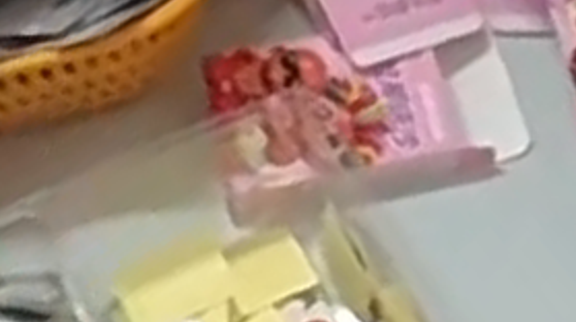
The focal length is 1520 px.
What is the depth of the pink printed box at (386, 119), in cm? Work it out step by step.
Edge pixels: (213, 138), (510, 78)
Physical span: about 11.7 cm
Span in pixels = sqrt((510 - 213)^2 + (138 - 78)^2) = 303 px
Distance = focal length * physical span / span in pixels = 1520 * 11.7 / 303 = 58.7 cm
